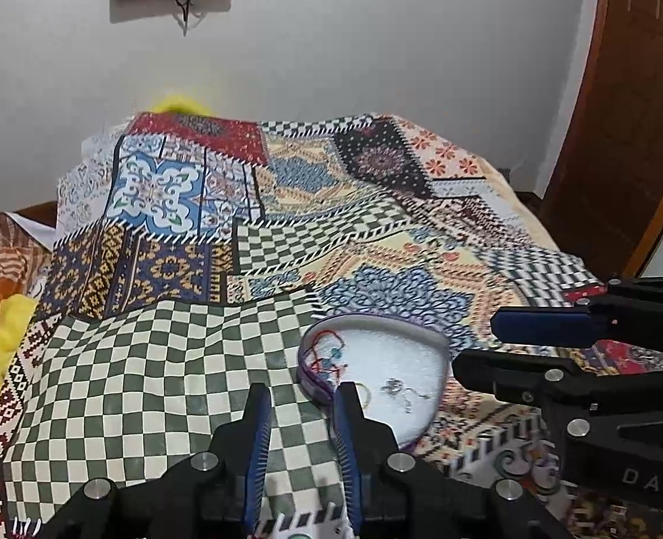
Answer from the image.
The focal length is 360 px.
**Question:** What's the distance between the spot at pixel 193,69 and the spot at pixel 591,228, in inches? Digits only.
**Answer:** 80.6

**Question:** Where along the depth axis is the spot at pixel 440,344, counting from the camera, in inches? Digits only.
**Answer:** 8.9

**Question:** Compare the depth of the spot at pixel 296,449 and the spot at pixel 309,16. Which is farther?
**Answer:** spot at pixel 309,16

